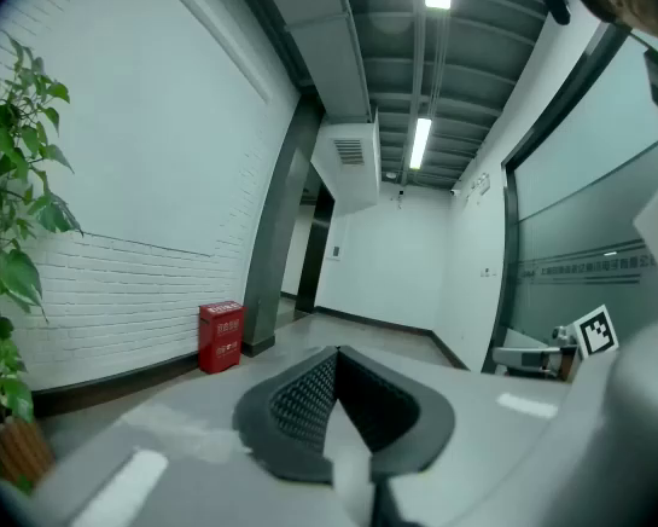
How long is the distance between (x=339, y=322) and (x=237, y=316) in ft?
7.945

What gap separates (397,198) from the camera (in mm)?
3749

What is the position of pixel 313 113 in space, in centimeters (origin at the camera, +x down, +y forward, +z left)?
(-191.4, 189.0, 20.2)

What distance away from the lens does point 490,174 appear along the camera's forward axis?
1719 mm

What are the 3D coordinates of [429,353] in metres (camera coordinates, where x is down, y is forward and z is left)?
(1.419, 2.498, -1.549)

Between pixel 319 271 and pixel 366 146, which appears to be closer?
pixel 366 146

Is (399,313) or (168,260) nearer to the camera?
(168,260)

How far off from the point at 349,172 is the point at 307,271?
84.59 inches

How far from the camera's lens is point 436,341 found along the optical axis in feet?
9.818

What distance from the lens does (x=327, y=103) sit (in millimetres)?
1729

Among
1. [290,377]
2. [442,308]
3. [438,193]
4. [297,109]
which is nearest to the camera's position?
[290,377]

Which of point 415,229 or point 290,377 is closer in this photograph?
point 290,377

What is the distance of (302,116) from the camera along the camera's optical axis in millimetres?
1815

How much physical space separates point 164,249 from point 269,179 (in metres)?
1.263

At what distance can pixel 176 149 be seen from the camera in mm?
847

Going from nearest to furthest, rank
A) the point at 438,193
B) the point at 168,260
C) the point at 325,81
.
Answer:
the point at 168,260 → the point at 325,81 → the point at 438,193

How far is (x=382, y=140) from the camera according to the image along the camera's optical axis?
8.532 ft

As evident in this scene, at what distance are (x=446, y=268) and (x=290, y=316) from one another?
3.202 metres

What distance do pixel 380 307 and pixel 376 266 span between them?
34.15 inches

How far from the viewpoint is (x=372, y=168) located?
2.563 m

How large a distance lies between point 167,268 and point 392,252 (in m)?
3.657

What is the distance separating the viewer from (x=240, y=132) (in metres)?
1.277

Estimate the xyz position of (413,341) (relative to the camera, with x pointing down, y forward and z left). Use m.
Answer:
(1.426, 3.020, -1.520)
